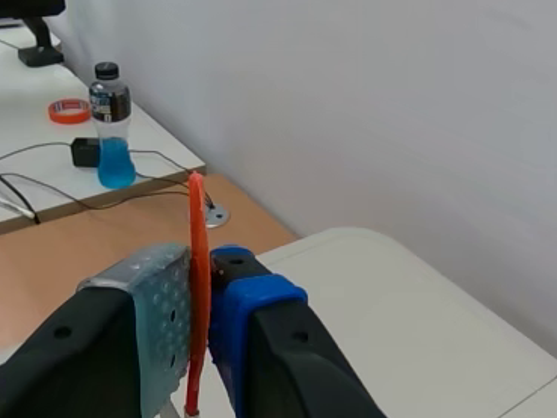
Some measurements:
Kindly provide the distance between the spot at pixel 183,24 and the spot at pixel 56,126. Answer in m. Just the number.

0.367

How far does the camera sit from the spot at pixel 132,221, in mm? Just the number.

1014

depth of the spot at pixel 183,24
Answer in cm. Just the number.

111.4

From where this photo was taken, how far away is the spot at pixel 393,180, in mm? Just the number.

810

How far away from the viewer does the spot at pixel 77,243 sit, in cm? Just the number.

95.0

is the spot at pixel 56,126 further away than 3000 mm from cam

No

